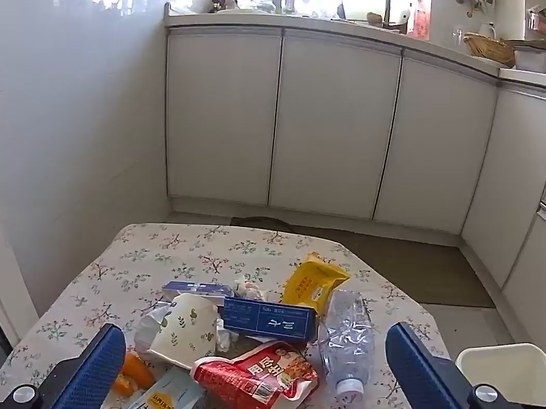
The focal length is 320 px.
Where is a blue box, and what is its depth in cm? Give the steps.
Position in the image: (284, 322)
Edge pixels: (267, 336), (271, 303)
Size in the image = √((271 − 267)² + (336 − 303)²) = 33 px
Actual size ≈ 4.0 cm
Distance = focal length × actual size / size in the image = 320 × 4.0 / 33 = 38.8 cm
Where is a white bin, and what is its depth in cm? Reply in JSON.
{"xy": [519, 371], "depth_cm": 40.1}
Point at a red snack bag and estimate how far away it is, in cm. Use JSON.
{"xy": [238, 383], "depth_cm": 28.0}
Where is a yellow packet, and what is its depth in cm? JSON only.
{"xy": [313, 280], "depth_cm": 49.3}
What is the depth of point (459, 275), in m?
1.035
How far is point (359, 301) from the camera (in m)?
0.446
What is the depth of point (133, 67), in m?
0.791
